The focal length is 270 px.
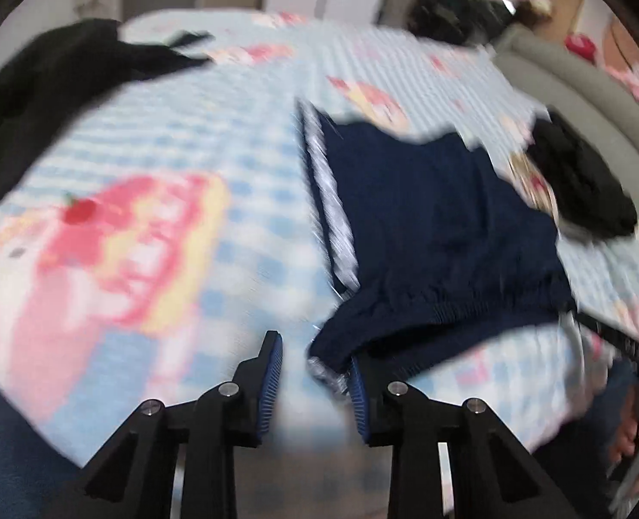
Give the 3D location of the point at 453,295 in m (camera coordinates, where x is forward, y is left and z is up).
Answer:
(0.140, -0.078, -0.020)

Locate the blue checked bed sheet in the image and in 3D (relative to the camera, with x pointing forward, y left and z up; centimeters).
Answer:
[253,166], at (17.3, 4.5, 6.5)

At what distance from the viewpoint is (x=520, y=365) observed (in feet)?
0.454

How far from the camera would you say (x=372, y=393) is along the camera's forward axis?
7.7 centimetres

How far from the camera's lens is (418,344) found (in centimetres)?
12.4

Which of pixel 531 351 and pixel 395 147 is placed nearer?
pixel 531 351

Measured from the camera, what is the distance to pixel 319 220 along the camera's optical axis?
0.154 metres

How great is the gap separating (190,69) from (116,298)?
420 mm

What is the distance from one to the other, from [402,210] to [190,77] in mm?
363

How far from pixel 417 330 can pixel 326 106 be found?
0.814 ft

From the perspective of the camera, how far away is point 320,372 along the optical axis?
0.336 feet

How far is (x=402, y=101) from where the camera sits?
1.179 ft

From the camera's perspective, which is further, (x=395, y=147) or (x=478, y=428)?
(x=395, y=147)

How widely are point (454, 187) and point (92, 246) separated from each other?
0.264 m

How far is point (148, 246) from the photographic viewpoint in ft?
0.382

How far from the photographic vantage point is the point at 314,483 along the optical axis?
81 mm

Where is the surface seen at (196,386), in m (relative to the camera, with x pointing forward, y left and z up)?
(0.083, 0.045, -0.047)

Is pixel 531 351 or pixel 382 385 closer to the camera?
pixel 382 385
